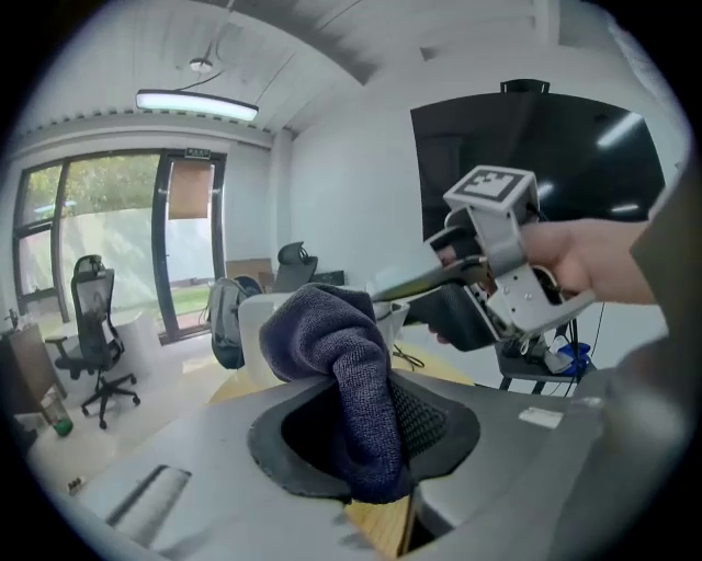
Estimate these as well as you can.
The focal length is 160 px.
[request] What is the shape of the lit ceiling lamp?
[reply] It is a long, narrow bar.
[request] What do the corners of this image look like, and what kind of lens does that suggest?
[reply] The corners are black and rounded off, which suggests a fisheye lens.
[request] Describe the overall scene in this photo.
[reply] A gripper holds a dark blue cloth in the middle of a white-walled room that looks like an office or lab. A hand reaches in from the right holding another device with a square black-and-white marker on it, in front of a large dark screen. On the left are a black office chair and large glass windows and a door with greenery outside.
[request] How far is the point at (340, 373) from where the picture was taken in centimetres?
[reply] 8.7 centimetres
